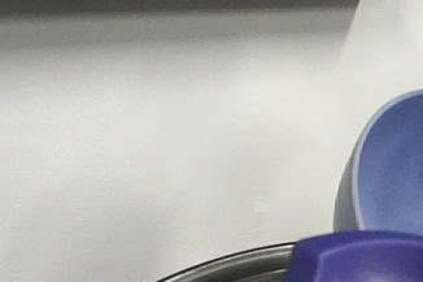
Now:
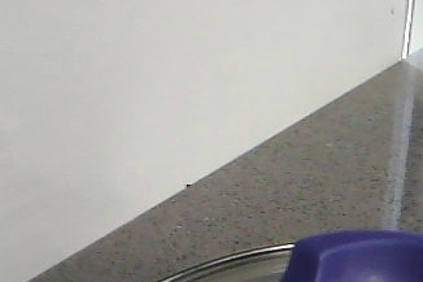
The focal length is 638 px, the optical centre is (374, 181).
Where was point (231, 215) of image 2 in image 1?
out of view
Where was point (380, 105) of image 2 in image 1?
out of view
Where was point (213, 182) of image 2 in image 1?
hidden
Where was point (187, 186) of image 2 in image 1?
hidden
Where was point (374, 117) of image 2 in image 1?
out of view
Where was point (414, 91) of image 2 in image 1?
out of view
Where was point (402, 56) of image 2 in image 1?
out of view
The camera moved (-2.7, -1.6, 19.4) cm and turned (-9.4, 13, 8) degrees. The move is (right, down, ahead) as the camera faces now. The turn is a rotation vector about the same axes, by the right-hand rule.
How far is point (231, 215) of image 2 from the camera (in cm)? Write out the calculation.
Match in image 1: out of view, so can't triangulate
Depth ≈ 47.0 cm
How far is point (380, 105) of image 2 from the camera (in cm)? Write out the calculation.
Match in image 1: out of view, so can't triangulate
Depth ≈ 65.2 cm
